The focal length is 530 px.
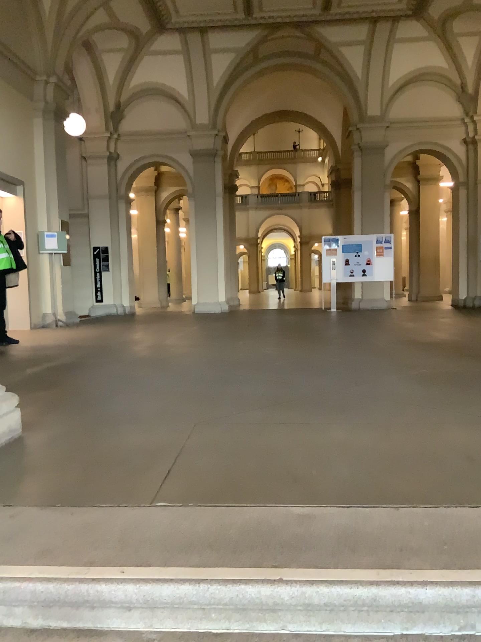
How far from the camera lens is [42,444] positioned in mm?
2416

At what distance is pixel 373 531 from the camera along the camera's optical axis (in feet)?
4.97

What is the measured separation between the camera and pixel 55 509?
5.59 ft

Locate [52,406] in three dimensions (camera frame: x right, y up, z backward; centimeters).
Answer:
(-111, -55, -316)

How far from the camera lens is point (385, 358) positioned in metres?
4.56

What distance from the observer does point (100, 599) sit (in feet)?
4.41

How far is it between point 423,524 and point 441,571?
244mm

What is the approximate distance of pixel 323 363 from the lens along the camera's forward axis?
14.5ft

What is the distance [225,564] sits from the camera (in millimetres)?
1355

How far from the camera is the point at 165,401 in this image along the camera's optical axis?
3.25m

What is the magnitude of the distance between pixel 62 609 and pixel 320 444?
50.7 inches

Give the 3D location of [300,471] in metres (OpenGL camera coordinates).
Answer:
(0.23, -0.59, -2.01)

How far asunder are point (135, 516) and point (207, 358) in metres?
3.19

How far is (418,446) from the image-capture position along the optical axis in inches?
88.8

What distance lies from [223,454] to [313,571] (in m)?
0.95

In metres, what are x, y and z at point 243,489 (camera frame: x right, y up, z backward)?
(0.01, -0.60, -1.84)

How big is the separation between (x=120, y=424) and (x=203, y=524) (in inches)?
50.1
